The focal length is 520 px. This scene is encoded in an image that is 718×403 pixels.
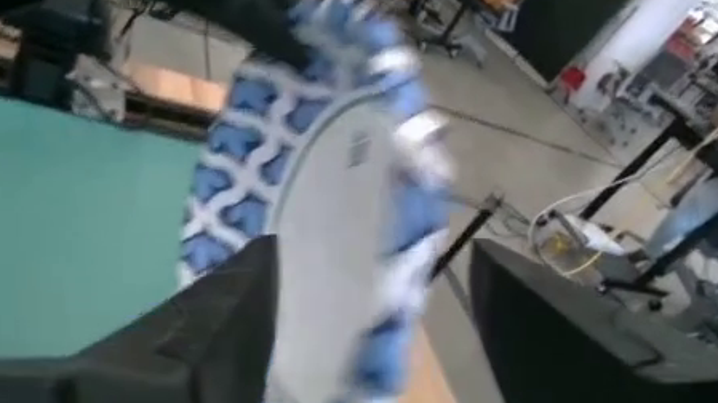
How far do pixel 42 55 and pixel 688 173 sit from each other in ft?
12.343

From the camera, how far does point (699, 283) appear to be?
10.893ft

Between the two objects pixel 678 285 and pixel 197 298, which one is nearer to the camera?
pixel 197 298

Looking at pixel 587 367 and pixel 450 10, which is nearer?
pixel 587 367

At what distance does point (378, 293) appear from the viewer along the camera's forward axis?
125 mm

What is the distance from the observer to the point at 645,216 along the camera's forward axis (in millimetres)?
3676

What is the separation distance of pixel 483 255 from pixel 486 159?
13.380ft

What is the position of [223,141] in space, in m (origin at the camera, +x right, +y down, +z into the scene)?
(-0.059, -0.026, 0.223)

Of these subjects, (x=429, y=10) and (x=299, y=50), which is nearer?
(x=299, y=50)

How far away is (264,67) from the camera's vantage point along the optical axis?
217mm

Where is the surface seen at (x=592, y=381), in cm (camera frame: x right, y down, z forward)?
(3.0, 2.3, 7.1)

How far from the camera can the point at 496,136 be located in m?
4.559

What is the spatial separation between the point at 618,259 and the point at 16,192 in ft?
12.140

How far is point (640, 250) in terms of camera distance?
3.627 m

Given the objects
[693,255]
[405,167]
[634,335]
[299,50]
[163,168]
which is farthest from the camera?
[693,255]

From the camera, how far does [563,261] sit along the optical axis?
3.415 m

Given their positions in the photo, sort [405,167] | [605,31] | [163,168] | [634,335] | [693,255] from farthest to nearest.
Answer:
1. [605,31]
2. [693,255]
3. [163,168]
4. [405,167]
5. [634,335]

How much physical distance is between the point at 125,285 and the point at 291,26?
31.5 cm

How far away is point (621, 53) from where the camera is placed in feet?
19.368

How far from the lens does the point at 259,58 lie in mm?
218

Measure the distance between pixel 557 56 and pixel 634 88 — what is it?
35.79 inches

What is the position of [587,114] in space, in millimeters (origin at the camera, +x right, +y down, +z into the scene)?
(2686, -1037, 6260)

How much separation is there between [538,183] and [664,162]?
3.139 feet
